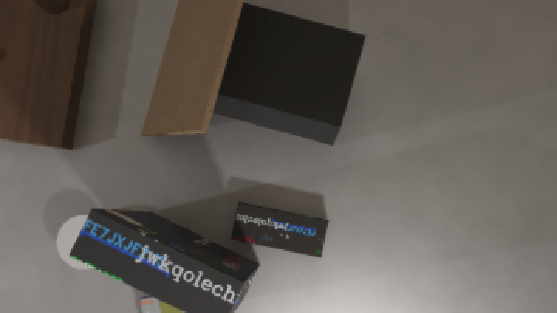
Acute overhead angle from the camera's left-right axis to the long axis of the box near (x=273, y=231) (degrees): 12
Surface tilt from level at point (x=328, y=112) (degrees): 0
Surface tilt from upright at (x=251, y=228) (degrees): 90
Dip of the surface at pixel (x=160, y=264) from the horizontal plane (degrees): 0
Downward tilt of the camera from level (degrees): 83
